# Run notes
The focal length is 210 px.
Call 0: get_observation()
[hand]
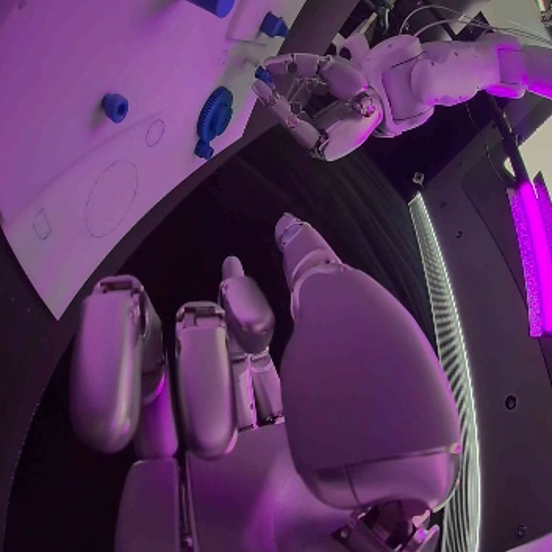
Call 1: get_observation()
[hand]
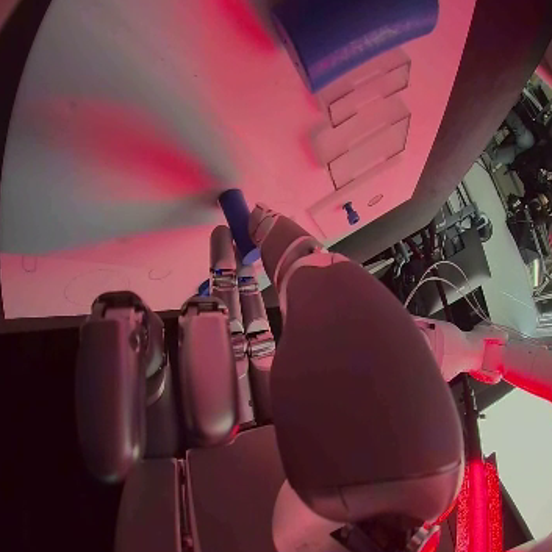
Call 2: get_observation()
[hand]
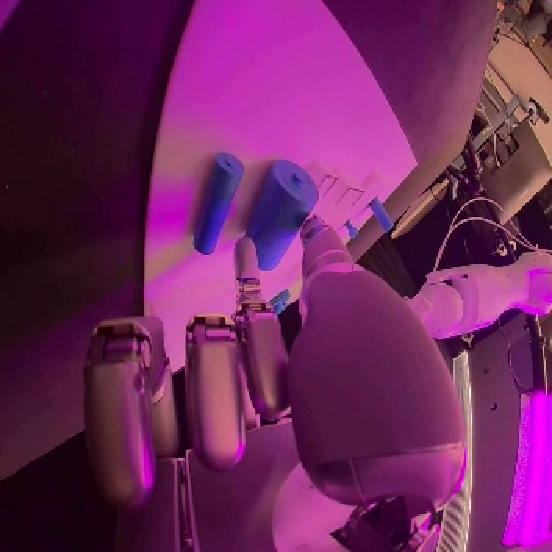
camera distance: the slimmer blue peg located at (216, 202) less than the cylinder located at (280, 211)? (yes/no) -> Yes
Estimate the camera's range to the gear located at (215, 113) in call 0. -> 230 millimeters
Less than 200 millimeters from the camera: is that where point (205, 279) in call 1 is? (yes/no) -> No
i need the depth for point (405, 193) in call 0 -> 2739 millimeters
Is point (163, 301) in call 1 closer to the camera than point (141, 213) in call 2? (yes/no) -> No
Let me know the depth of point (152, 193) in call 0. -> 224 millimeters
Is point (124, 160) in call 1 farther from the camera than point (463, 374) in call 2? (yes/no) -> No
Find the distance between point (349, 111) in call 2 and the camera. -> 126 millimeters
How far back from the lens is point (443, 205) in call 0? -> 2132 millimeters
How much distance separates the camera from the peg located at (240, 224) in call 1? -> 132 millimeters
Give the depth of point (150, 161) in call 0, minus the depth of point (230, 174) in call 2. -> 98 millimeters
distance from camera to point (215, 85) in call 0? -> 207 millimeters
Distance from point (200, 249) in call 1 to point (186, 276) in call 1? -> 48 millimeters
